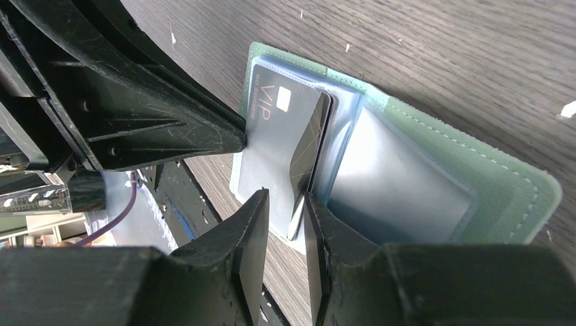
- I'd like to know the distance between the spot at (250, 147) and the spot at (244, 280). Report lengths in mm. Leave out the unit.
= 101
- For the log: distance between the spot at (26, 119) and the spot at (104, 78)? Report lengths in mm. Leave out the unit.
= 39
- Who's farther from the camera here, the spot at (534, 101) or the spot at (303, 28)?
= spot at (303, 28)
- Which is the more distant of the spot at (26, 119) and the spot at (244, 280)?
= spot at (26, 119)
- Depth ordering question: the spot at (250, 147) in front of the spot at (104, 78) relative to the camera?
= no
